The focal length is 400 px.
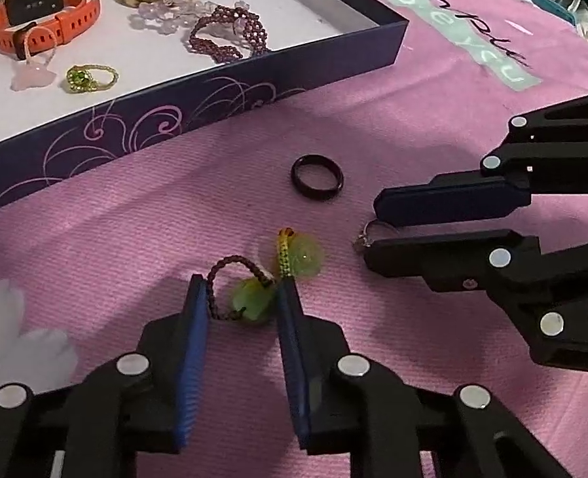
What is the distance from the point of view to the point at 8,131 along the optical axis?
0.146 metres

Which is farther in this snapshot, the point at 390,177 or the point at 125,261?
the point at 390,177

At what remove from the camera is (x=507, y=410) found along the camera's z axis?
0.069 meters

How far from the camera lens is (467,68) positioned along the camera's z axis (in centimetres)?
24.8

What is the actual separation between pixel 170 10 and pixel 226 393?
0.715 feet

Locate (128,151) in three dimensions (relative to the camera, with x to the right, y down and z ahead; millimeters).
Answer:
(-68, -35, 152)

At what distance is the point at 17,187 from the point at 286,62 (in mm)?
128

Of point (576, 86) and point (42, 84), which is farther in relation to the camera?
point (576, 86)

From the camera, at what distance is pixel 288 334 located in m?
0.098

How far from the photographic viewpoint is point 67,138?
0.126m

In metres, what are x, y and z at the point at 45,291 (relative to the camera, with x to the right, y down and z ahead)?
(-0.083, 0.020, 0.117)

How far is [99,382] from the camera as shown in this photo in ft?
0.239

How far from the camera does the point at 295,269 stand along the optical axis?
0.438ft

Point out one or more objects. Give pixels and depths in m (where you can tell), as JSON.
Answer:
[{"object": "pink flower charm", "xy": [33, 72], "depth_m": 0.163}, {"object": "small green bead ring", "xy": [90, 78]}, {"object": "dark blue tray", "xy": [132, 145], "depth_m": 0.151}, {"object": "dark red bead bracelet", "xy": [228, 33]}, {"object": "orange watch", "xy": [43, 17]}, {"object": "green charm", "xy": [251, 301], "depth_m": 0.124}]

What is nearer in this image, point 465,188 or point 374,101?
point 465,188

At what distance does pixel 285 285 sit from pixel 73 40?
0.631 feet

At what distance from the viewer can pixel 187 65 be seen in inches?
7.54
